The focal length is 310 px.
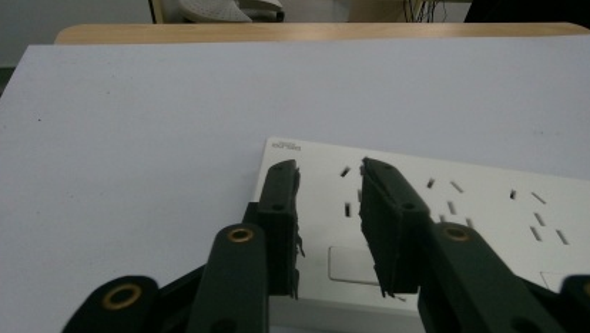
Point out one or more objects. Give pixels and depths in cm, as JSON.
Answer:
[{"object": "strip", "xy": [452, 208], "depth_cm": 14.6}]

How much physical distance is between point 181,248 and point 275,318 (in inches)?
2.22

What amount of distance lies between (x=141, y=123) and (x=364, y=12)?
184.0 centimetres

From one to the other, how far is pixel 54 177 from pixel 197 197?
0.246 ft

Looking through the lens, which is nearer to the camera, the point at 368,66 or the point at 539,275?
the point at 539,275

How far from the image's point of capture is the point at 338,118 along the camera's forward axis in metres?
0.228

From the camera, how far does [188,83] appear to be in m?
0.237

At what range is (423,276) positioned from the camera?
0.072 m

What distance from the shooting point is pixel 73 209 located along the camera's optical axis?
150 mm

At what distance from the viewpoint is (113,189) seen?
16.0 cm

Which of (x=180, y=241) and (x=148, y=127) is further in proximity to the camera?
(x=148, y=127)

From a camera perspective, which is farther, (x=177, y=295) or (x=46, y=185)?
(x=46, y=185)

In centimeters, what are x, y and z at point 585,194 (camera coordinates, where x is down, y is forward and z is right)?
(1.5, 16.5, 15.7)

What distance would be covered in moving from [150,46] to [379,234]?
26.9cm

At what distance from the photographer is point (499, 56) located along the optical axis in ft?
1.151

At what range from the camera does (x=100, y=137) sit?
186mm

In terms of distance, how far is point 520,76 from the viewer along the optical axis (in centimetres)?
31.9

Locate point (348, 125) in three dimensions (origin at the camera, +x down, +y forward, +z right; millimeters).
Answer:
(-29, 224, 39)
